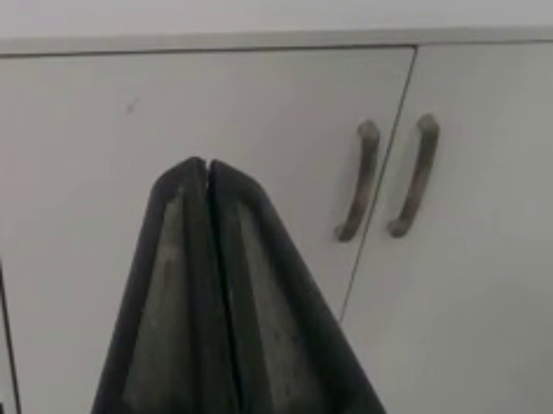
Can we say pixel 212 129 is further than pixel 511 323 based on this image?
No

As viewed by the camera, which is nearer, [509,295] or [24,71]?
[24,71]

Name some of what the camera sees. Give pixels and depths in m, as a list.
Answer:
- white cabinet (383, 115): 0.472 m

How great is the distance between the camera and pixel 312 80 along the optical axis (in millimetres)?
443

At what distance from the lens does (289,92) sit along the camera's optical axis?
444 mm

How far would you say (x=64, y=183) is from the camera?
1.454ft

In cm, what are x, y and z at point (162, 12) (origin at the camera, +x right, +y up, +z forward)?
(-6.4, 10.9, 42.1)

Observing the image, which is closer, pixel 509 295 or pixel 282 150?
pixel 282 150

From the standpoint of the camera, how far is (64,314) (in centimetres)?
51.6

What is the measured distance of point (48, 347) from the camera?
0.534 metres

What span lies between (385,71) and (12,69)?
0.687 feet

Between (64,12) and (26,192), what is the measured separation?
0.109m

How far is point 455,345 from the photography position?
65.0cm

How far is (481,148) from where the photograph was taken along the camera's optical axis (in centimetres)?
51.1

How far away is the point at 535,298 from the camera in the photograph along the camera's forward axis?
0.629 meters

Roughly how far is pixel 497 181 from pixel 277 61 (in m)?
0.188

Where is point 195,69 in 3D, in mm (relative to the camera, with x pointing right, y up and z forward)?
(-46, 76, 419)

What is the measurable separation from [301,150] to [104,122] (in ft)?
0.401
